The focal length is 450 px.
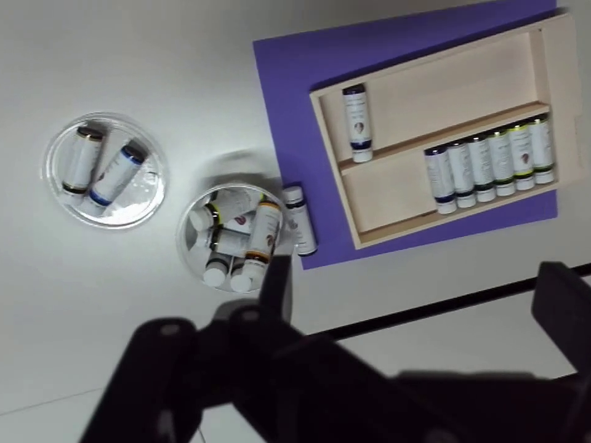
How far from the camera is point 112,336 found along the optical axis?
0.553m

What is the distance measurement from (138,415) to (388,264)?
19.21 inches

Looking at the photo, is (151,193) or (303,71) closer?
(303,71)

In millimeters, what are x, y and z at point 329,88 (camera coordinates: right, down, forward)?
(35, -134, 452)

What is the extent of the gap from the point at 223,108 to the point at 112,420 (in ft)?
1.402

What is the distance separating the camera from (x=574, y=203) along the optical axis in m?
0.543

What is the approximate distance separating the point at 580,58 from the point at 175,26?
0.440 metres

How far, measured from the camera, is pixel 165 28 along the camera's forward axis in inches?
17.82

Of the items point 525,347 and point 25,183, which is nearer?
point 25,183

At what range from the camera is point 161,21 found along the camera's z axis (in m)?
0.451

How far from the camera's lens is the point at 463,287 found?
56.8 centimetres

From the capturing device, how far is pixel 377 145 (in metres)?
0.498

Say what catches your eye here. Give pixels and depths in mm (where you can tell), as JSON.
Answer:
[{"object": "purple mat", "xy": [289, 104], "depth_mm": 481}, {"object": "clear dish", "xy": [143, 196]}, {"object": "loose bottle", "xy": [302, 223], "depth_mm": 500}, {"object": "single bottle", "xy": [357, 117], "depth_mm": 464}, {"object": "tray", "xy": [458, 80], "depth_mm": 482}, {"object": "orange-banded bottle", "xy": [262, 232], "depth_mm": 449}]

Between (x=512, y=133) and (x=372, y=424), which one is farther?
(x=512, y=133)

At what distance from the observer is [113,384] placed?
0.092 metres

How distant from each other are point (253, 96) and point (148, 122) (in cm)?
11.1

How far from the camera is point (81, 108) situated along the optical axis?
0.472m

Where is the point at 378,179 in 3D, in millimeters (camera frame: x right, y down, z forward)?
(96, -48, 510)
